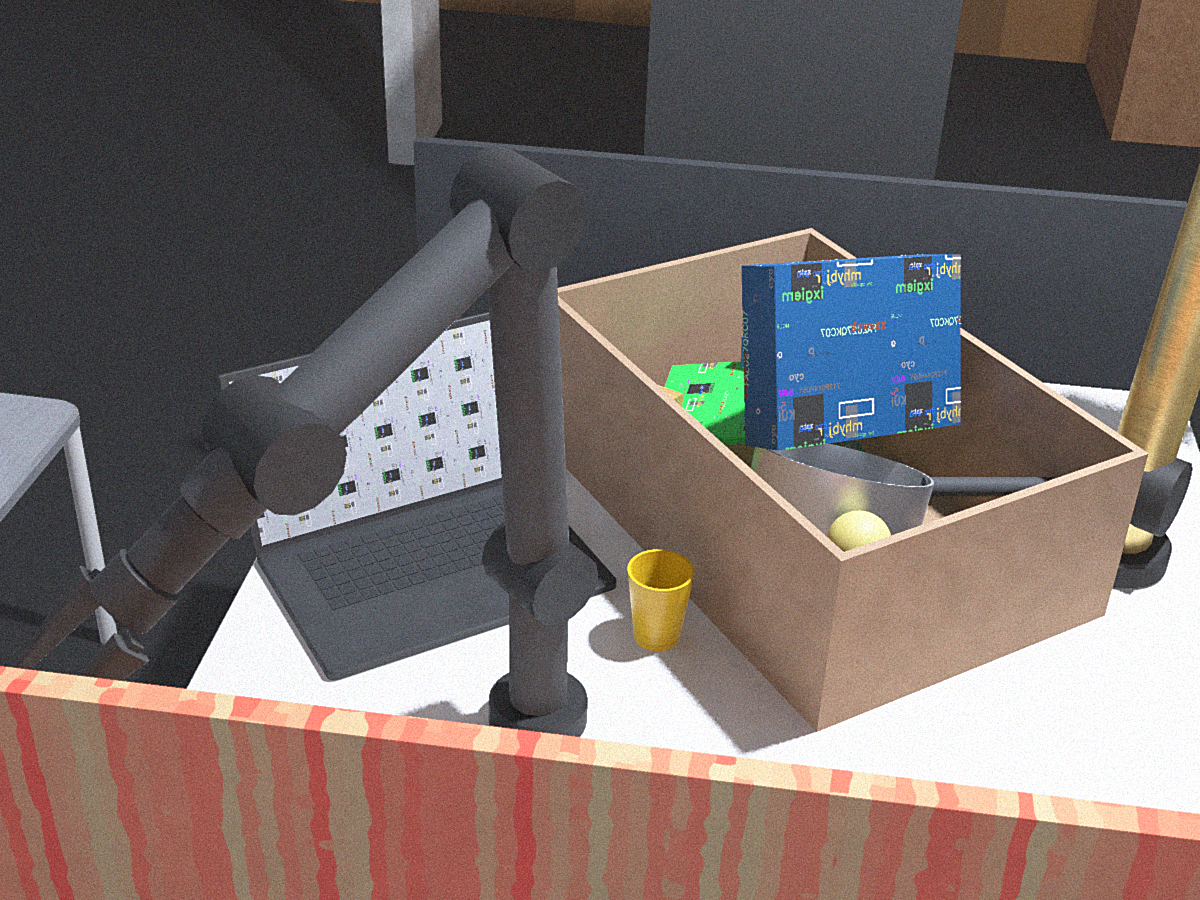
Seen from the camera, the box @ (850, 348) lies at a depth of 1.7 meters.
The breadth of the box @ (850, 348) is about 0.2 meters.
Measured end to end, the cup is approximately 0.1 meters.
